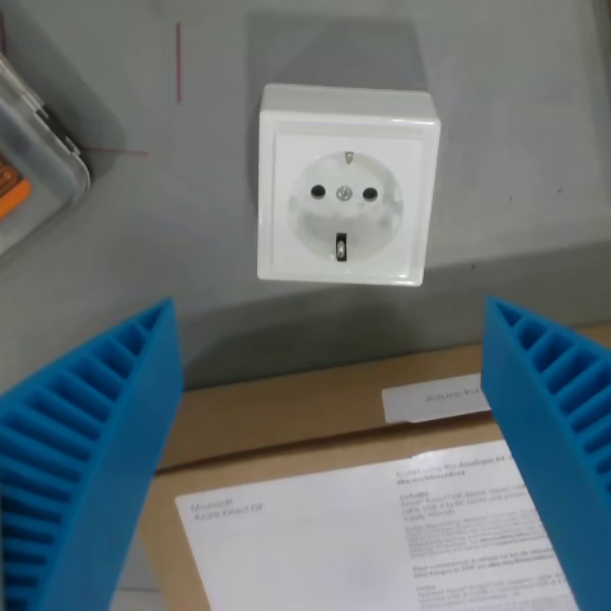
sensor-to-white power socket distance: 10.9 in.
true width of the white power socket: 2.4 in.
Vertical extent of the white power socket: 2.0 in.
